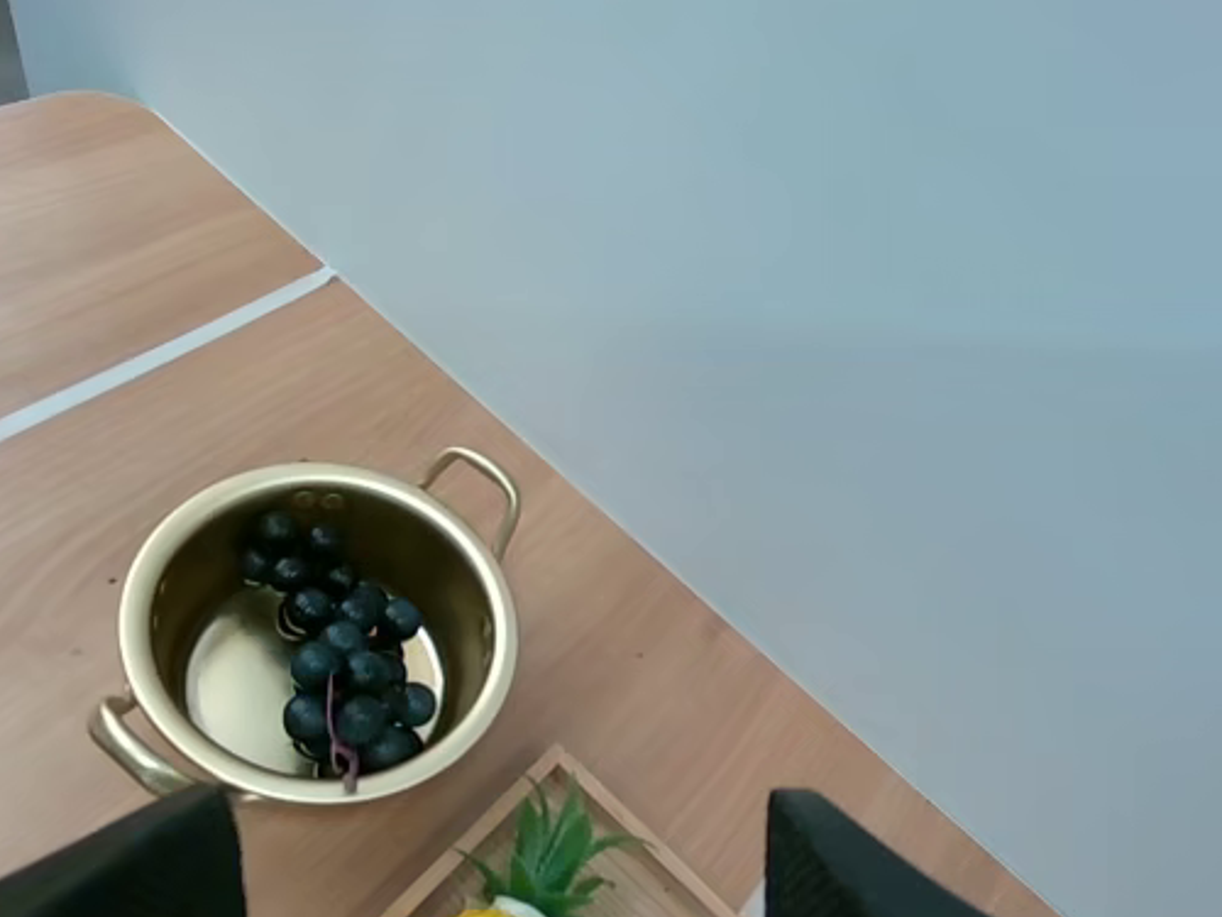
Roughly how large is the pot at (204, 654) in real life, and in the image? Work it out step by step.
Physical size ≈ 16.4 cm
Edges: (117, 621), (516, 628)
Size in the image = sqrt((516 - 117)^2 + (628 - 621)^2) = 399 px
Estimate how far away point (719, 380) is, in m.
0.473
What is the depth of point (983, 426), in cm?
40.0
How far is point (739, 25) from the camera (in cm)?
36.9
